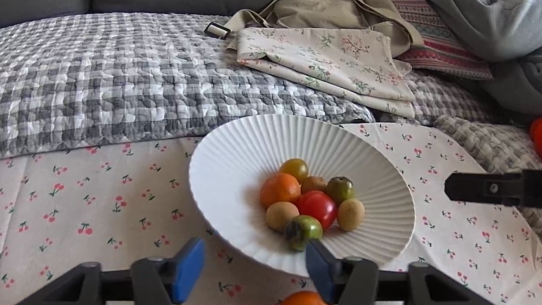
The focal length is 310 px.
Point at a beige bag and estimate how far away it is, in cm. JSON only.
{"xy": [325, 8], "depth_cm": 61.7}
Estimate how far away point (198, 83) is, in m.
0.374
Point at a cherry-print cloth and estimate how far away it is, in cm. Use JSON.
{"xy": [55, 209], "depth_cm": 24.7}
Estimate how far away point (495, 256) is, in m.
0.269
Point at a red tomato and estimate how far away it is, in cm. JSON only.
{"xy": [317, 205], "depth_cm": 25.9}
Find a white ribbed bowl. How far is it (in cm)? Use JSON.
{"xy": [235, 160], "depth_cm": 30.3}
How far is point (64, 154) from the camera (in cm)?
30.1
